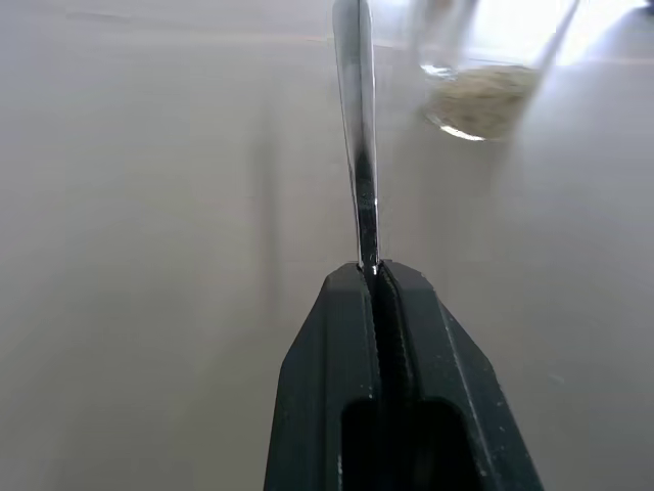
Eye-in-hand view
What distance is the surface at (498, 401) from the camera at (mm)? ~59 mm
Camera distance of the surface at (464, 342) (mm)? ~66 mm
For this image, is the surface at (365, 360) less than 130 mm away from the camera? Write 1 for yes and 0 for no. 1
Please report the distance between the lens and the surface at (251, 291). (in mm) ~131 mm
